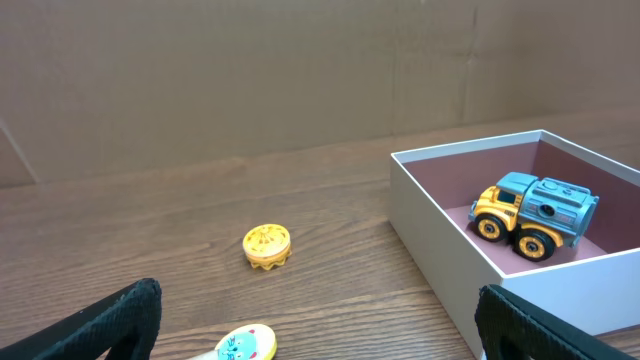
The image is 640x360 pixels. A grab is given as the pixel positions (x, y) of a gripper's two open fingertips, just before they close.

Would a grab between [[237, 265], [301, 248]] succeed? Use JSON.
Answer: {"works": true}

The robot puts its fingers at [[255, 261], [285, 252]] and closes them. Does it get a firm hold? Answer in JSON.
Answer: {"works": false, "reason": "too_narrow"}

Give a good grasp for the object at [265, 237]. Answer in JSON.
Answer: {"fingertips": [[237, 260], [299, 245]]}

